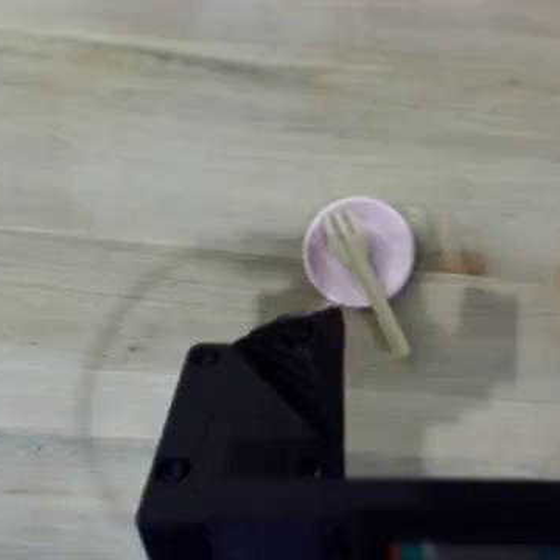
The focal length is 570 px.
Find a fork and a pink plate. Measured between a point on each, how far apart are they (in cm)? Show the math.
Fork: pixel (343, 227), depth ≈ 39.9 cm
Pink plate: pixel (385, 224), depth ≈ 40.7 cm
Offset in the image plane ≈ 3.0 cm
Depth offset = 40.7 - 39.9 = 0.8 cm
Straight-line distance = √(offset in the image plane² + depth offset²) = √(3.0² + 0.8²) = 3.1 cm
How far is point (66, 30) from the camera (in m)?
0.40
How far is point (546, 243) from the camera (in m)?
0.42
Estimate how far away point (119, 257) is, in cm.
40.1
